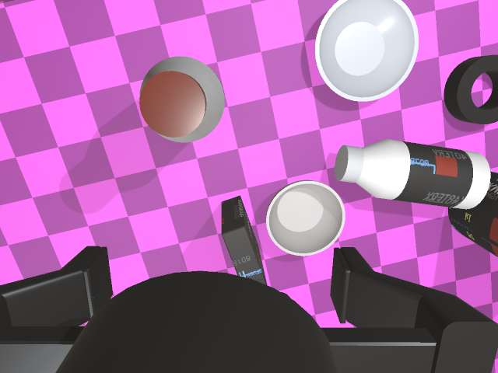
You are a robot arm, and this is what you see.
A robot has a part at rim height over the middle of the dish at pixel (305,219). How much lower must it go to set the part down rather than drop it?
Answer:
2.4 cm
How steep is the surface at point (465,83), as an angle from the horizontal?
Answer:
0 degrees
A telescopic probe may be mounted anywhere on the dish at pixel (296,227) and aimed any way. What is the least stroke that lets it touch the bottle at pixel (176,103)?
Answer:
8.0 cm
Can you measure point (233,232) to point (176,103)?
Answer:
11.9 cm
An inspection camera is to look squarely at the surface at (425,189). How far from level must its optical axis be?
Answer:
70 degrees
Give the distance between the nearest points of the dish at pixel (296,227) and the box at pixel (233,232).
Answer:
1.3 cm
